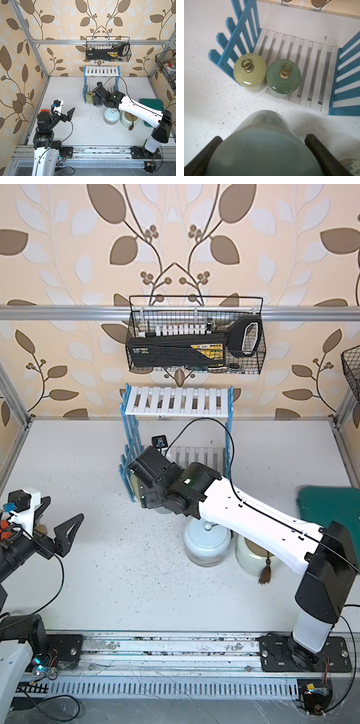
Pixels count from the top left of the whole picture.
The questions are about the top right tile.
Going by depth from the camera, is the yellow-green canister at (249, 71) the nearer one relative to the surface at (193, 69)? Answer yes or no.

yes

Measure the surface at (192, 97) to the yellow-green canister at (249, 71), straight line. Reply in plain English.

Just about 24.5 cm.

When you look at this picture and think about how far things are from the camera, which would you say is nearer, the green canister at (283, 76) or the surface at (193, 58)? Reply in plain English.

It looks like the green canister at (283, 76) is nearer.

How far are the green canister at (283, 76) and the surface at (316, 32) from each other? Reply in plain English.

It's about 28.6 cm.

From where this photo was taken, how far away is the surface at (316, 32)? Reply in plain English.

The depth is 39.6 cm.

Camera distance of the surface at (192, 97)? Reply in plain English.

Its depth is about 30.8 cm.

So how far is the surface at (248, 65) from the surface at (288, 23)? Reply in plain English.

Around 29.2 cm, point to point.

